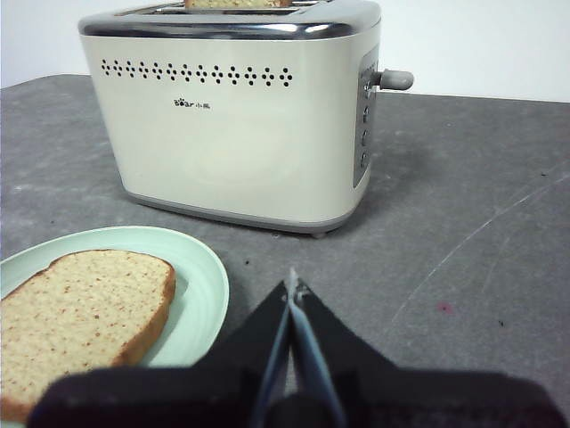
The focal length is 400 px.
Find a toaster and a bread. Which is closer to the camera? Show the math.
Toaster: at (236, 125), depth: about 31.4 cm
Bread: at (76, 312), depth: about 26.7 cm
Depths: 26.7 < 31.4
Answer: bread
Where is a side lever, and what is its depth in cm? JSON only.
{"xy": [394, 79], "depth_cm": 35.1}
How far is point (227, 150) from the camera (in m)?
0.330
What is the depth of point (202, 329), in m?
0.272
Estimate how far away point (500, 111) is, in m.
0.632
